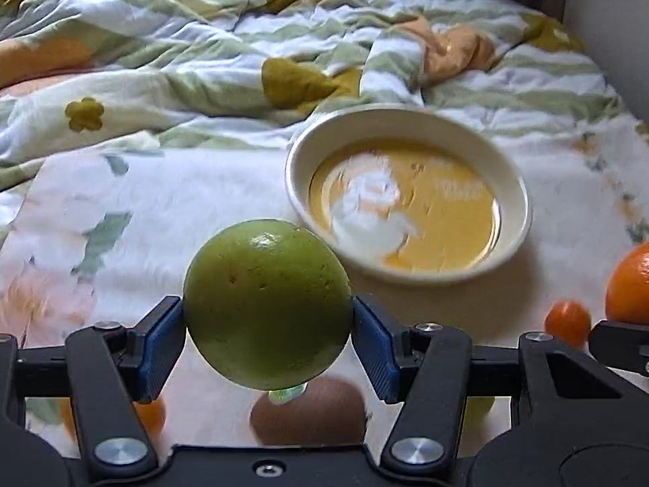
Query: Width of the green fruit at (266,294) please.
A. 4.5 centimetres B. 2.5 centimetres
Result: A.
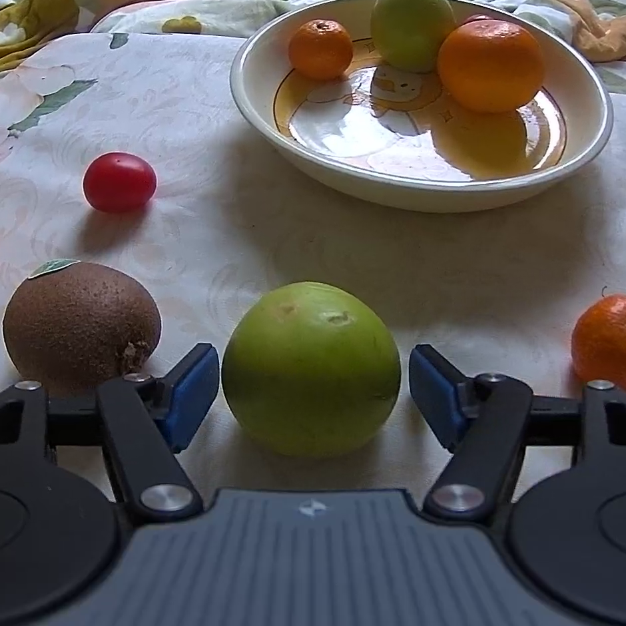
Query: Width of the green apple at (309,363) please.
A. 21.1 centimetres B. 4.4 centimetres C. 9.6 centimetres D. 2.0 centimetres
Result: B.
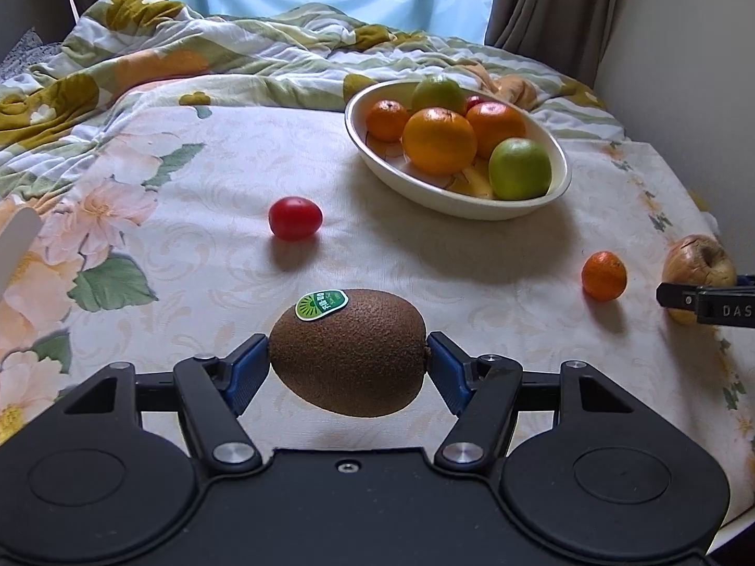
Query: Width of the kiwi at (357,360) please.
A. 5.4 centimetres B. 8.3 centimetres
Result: A.
